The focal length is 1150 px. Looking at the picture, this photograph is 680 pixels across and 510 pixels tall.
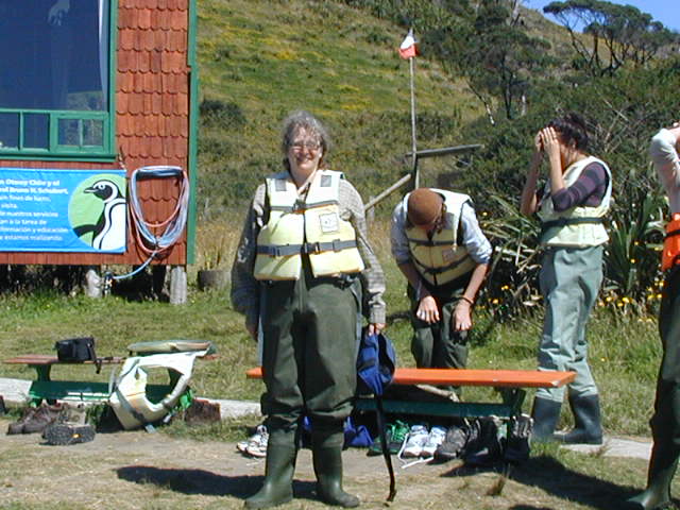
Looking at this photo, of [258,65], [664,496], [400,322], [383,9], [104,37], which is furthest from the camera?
[383,9]

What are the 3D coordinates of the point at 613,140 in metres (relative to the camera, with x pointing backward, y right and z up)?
(-11.55, 2.74, 1.15)

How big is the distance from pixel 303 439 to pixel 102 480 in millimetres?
1278

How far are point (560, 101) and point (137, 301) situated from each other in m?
5.79

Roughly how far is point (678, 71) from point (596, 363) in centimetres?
572

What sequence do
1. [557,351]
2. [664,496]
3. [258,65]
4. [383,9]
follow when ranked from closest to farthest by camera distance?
1. [664,496]
2. [557,351]
3. [258,65]
4. [383,9]

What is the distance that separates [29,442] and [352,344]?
2.63 metres

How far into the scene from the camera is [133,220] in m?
14.0

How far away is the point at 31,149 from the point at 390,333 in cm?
538

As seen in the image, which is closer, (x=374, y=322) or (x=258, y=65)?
(x=374, y=322)

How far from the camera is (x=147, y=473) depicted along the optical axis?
20.3 ft

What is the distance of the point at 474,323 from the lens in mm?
10844

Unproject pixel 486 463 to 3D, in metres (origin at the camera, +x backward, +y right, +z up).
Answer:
(-6.14, 0.78, -1.11)

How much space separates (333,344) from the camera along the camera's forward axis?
5324 millimetres

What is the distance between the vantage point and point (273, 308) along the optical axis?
5379mm

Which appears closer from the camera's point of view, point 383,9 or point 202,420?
point 202,420

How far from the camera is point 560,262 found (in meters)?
6.35

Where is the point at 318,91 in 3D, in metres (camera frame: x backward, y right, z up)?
(-55.84, -1.06, 7.90)

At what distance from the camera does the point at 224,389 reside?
8836 mm

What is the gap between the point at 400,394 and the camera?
675 centimetres

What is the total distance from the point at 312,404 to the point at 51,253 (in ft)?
30.3

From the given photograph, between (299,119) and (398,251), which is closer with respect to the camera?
(299,119)

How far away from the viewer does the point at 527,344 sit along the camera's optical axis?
32.9 ft
